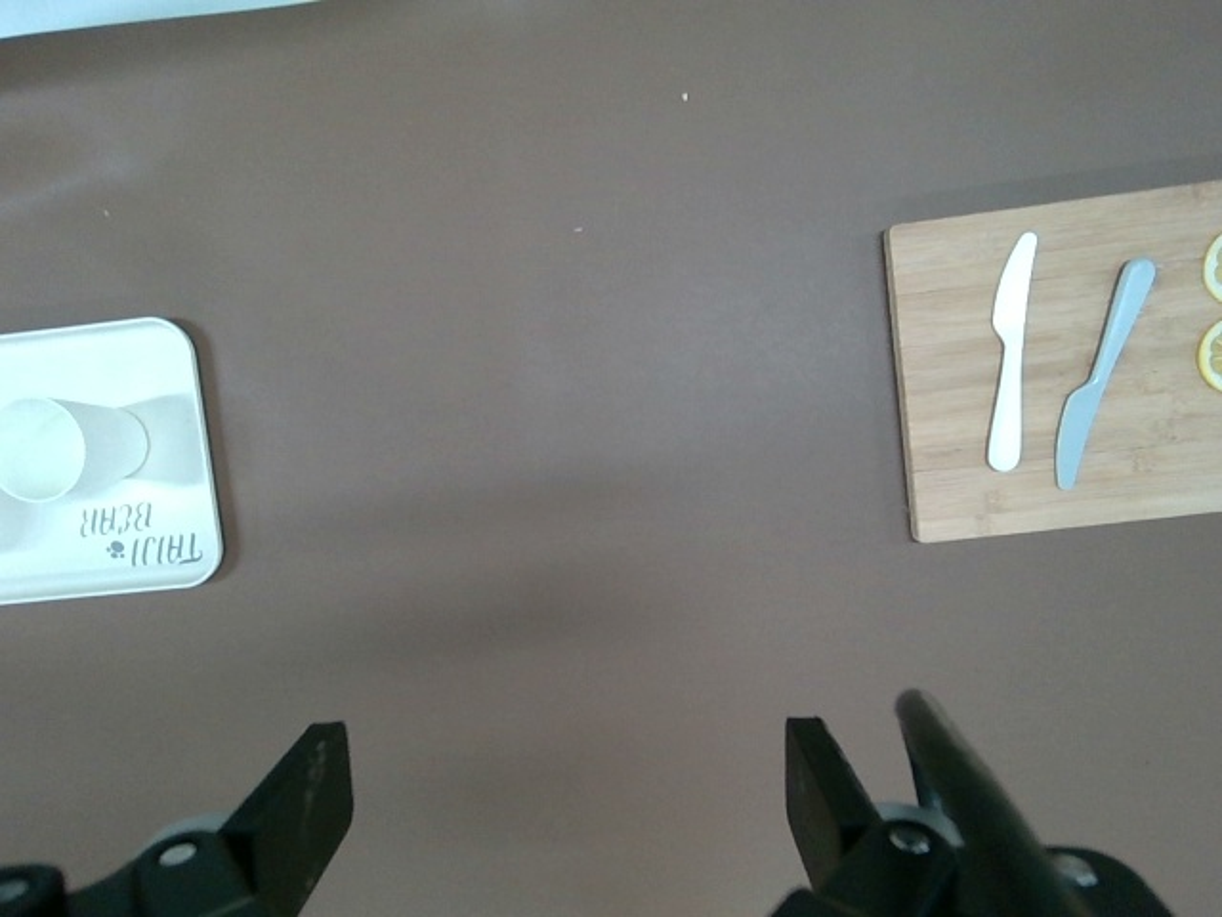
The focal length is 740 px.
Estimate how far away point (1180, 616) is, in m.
0.559
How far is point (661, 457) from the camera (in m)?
0.577
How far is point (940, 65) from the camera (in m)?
0.540
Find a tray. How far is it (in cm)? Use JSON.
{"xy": [115, 553], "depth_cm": 61.3}
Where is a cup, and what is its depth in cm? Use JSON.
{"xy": [42, 447], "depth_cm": 54.9}
